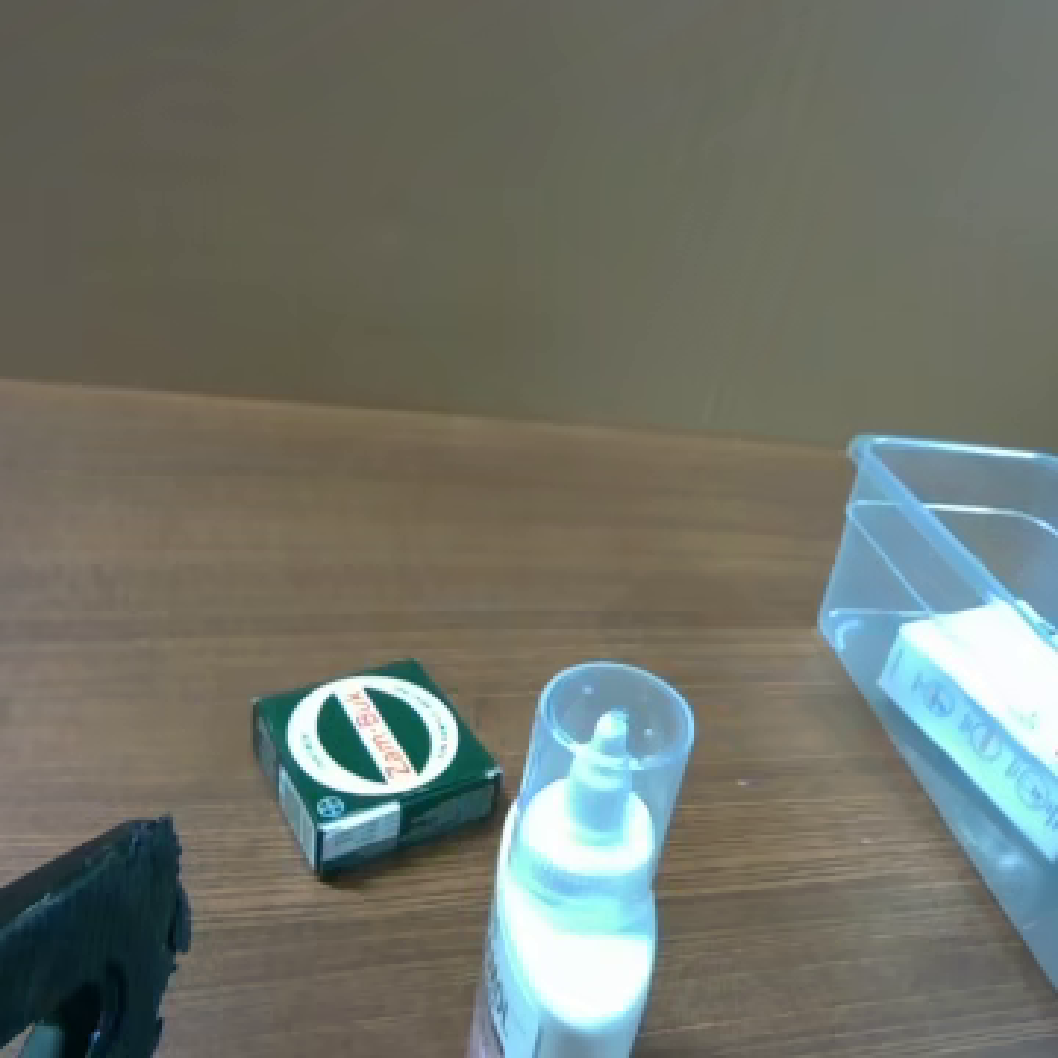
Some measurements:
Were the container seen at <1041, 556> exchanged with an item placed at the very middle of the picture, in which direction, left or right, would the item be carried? right
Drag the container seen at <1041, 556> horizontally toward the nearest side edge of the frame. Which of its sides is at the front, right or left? right
